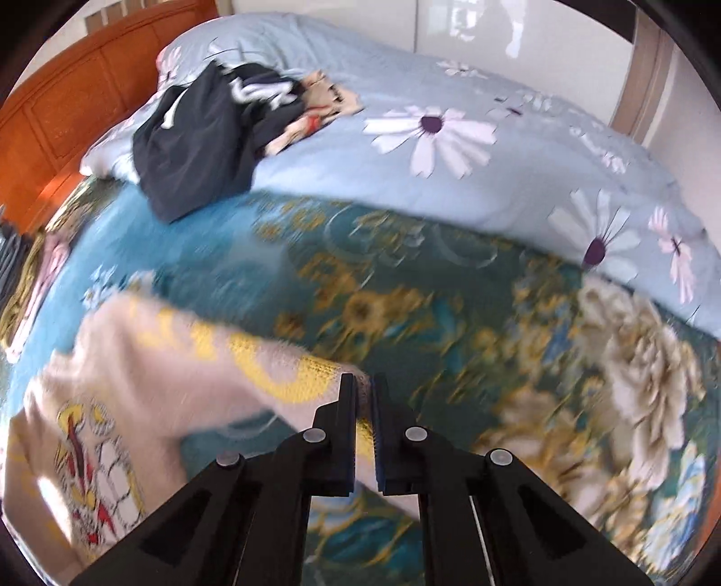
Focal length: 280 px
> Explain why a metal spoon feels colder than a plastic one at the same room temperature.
Metal conducts heat away from your hand faster than plastic does.
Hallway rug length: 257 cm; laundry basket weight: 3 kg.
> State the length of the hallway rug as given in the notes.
The hallway rug is 257 cm long.
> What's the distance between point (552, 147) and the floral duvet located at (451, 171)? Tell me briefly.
About 0.220m apart.
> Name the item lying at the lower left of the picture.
A pale pink long-sleeved garment
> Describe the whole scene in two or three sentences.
A black two-fingered gripper reaches over a bed covered with flower-patterned bedding, and its tips are at the sleeve of a pale pink garment with yellow markings. More clothes lie on the bed, including a dark bundle, and there are some folded fabrics at the left edge.
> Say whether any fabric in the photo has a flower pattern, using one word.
Yes
